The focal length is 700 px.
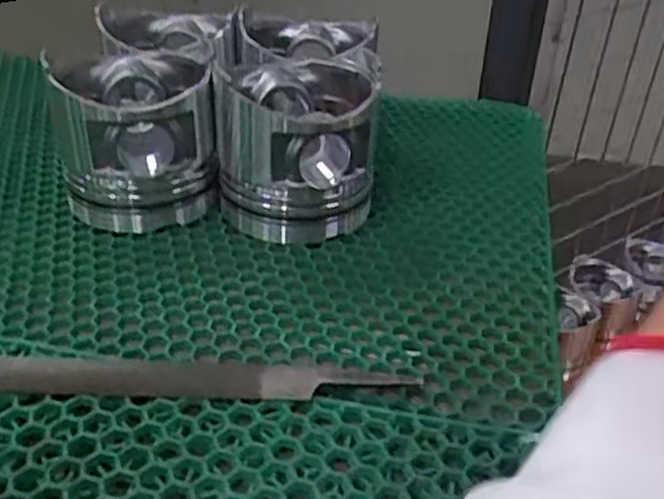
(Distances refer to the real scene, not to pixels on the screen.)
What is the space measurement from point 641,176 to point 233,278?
757 mm

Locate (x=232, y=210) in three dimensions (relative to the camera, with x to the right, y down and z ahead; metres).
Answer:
(-0.056, -0.022, 0.393)

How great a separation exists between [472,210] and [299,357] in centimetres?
17.9

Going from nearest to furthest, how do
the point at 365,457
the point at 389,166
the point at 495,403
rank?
the point at 365,457 < the point at 495,403 < the point at 389,166

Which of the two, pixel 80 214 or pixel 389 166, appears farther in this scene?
pixel 389 166

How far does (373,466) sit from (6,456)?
5.29 inches

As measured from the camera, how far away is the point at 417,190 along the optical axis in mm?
456

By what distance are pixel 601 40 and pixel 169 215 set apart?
21.40 inches

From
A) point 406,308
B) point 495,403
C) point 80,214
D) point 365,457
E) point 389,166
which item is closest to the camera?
point 365,457

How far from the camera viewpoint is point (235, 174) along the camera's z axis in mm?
381

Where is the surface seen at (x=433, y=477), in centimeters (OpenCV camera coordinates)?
(3.8, 8.4, 26.0)

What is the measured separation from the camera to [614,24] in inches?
27.87

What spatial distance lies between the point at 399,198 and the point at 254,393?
19.9 centimetres

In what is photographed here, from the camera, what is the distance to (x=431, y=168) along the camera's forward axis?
48.9 cm

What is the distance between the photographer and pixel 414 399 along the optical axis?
0.296m

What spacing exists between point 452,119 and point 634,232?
1.871 ft

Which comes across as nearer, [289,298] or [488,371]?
[488,371]

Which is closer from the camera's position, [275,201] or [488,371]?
[488,371]

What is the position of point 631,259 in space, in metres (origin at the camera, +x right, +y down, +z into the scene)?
(0.424, 0.015, 0.997)

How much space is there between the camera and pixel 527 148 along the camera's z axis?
543mm

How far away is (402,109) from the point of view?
0.561 m

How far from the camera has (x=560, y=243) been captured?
0.909 meters

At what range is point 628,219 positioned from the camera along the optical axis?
3.155ft
